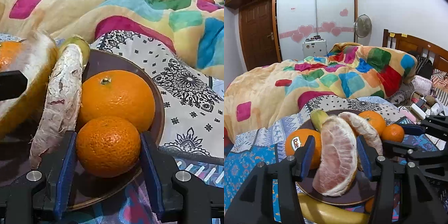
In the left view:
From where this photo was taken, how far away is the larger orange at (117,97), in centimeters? around 13.7 centimeters
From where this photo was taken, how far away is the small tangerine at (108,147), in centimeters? around 10.2 centimeters
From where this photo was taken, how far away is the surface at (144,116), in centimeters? around 14.1 centimeters
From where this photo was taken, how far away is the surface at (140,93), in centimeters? around 14.2 centimeters
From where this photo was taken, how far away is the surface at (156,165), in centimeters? around 9.0 centimeters
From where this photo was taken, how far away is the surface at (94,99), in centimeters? around 13.8 centimeters
